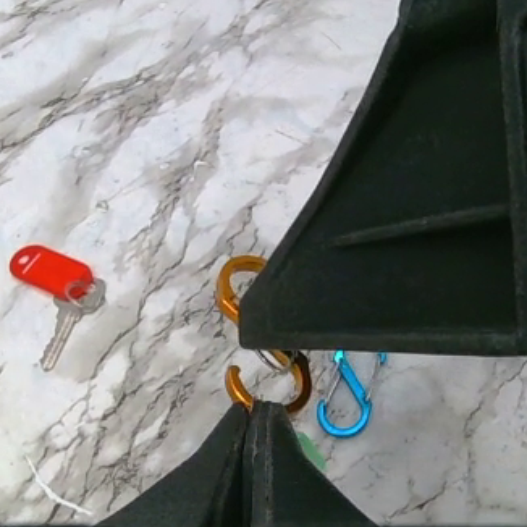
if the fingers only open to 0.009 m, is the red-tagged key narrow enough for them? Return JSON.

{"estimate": false}

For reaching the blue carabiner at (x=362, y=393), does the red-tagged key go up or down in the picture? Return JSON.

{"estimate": "down"}

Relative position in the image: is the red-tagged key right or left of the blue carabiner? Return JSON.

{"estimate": "left"}

